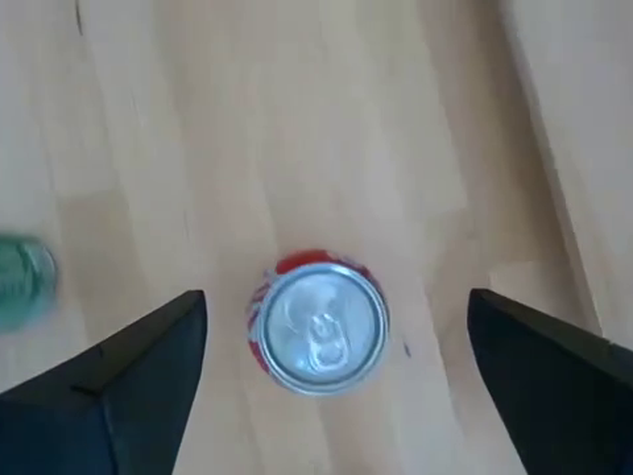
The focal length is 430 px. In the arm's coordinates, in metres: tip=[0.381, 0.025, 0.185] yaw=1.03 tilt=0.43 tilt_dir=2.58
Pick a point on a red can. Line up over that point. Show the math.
Red can: at (319, 327)
Spot straight below the gripper: (322, 295)
Gap right in the image ≈ -0.001 m
Gap up in the image ≈ -0.014 m
Image right, in the arm's axes = (cos(yaw), sin(yaw)) = (cos(1.03), sin(1.03)) = (0.515, 0.857)
Image up, in the arm's axes = (-sin(yaw), cos(yaw)) = (-0.857, 0.515)
Move = gap right × image right + gap up × image up = -0.001 × (0.515, 0.857) + (-0.014) × (-0.857, 0.515) = (0.011, -0.008) m
Goal = tip + move = (0.381, 0.025) + (0.011, -0.008) = (0.392, 0.017) m
Length of the move = √(0.011² + (-0.008)²) = 0.014 m
Lined up to begin with (within 0.02 m)? 0.014 < 0.02, so yes
